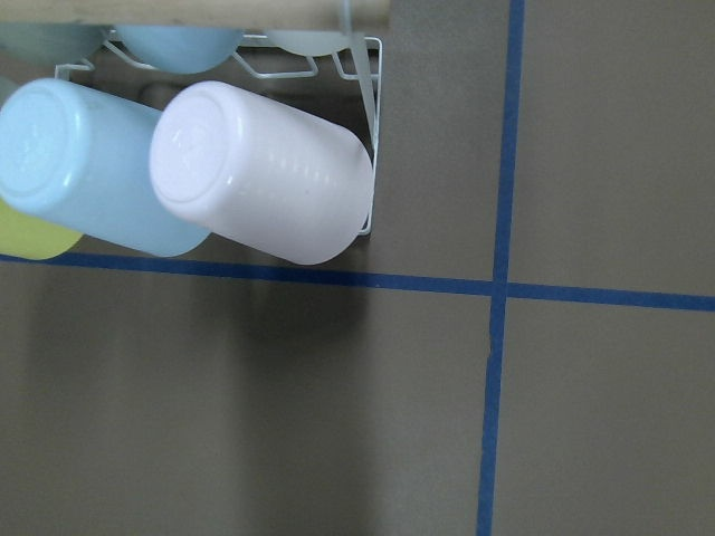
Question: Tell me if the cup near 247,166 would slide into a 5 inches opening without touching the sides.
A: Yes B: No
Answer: A: Yes

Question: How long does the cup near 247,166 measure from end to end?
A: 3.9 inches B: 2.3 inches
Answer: A: 3.9 inches

